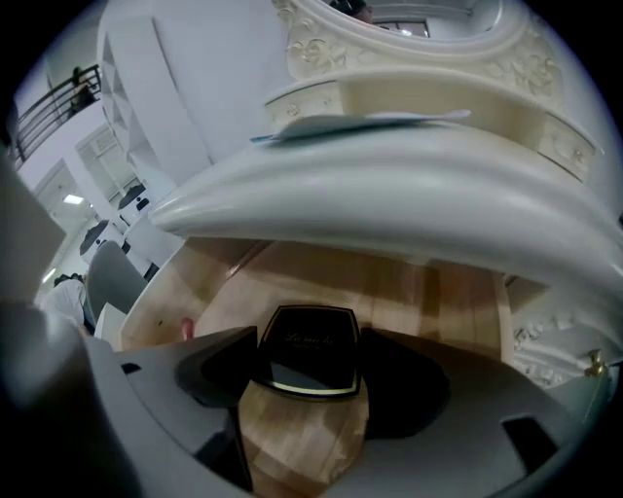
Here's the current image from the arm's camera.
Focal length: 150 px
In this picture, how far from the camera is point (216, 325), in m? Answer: 0.162 metres
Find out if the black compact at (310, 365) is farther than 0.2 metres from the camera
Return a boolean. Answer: false
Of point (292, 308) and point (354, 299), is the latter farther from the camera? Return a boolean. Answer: true
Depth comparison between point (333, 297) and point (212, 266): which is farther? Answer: point (212, 266)
